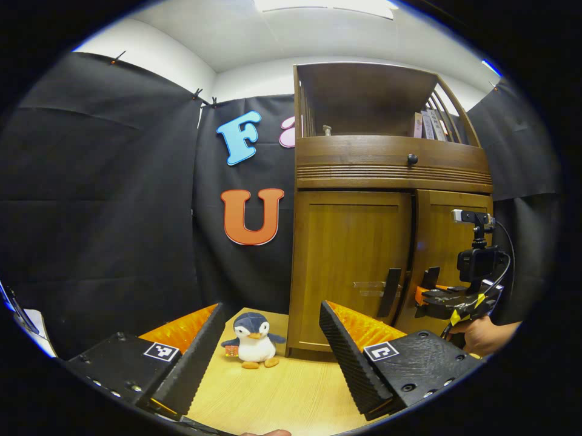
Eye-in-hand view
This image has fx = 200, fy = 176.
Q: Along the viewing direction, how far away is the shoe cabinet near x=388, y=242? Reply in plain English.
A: 40.0 cm or so.
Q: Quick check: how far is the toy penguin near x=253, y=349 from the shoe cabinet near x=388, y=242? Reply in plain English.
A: Straight line: 48.3 cm.
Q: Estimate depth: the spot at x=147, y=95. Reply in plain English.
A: Close to 55.9 cm.
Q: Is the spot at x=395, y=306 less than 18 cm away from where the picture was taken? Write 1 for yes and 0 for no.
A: 0
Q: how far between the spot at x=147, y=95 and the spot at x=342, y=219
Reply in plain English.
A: Roughly 106.4 cm in a straight line.
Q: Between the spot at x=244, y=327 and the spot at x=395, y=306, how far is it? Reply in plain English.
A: 39.3 cm or so.
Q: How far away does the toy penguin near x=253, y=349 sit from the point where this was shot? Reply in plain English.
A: About 42.4 cm.
